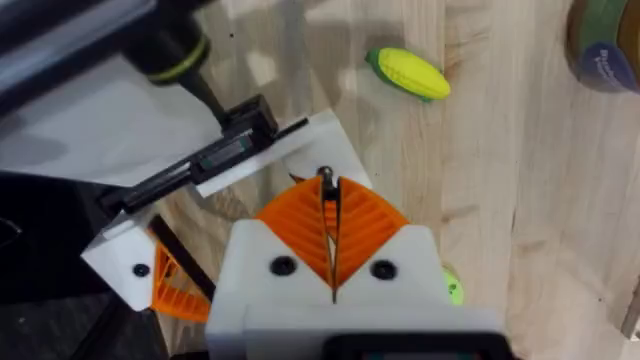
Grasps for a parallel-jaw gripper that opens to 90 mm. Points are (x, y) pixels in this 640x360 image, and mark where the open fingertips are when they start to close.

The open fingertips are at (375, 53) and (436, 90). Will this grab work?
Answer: No

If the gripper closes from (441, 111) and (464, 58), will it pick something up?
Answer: No

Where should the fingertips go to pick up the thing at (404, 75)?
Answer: [[396, 98], [416, 42]]

